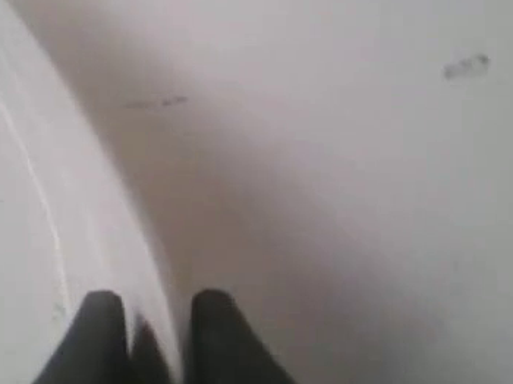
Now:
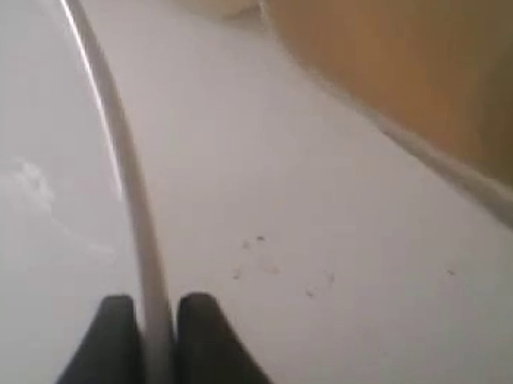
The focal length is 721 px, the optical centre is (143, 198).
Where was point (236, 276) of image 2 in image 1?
out of view
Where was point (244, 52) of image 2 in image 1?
out of view
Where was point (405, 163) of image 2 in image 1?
out of view
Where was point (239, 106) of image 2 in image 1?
out of view
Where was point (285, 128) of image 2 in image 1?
out of view
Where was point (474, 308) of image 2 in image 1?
out of view
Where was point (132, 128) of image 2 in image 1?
out of view
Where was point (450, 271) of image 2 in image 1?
out of view
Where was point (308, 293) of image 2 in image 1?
out of view
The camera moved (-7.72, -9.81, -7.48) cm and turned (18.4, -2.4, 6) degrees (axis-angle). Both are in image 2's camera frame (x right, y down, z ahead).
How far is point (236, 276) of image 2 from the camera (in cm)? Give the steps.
Same point in image 1: out of view, so can't triangulate
Depth by eye ≈ 32.9 cm
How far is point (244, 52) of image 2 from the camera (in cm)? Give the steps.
Same point in image 1: out of view, so can't triangulate
Depth by eye ≈ 37.1 cm
